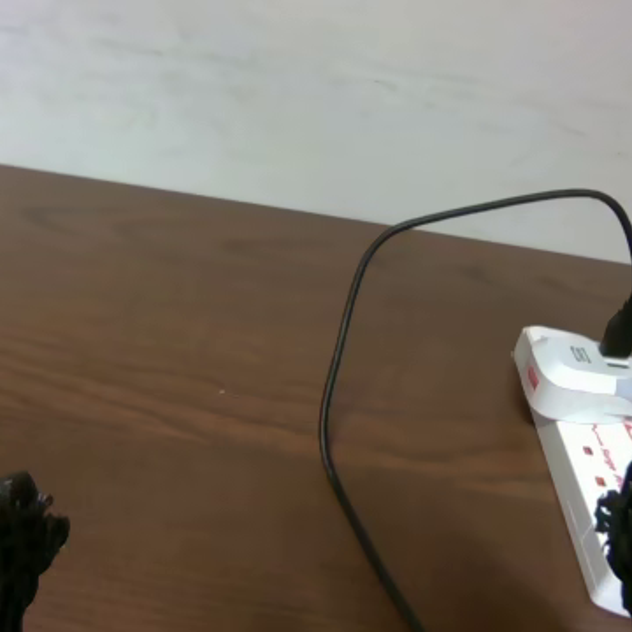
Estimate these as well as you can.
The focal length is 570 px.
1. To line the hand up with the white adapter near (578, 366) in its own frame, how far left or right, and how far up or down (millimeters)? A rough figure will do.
151 to the right, 95 down
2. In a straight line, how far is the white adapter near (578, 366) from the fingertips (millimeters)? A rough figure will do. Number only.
283
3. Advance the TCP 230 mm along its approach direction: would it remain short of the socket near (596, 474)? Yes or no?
no
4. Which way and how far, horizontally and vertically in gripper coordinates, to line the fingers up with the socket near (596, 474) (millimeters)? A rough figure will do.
147 to the right, 133 down
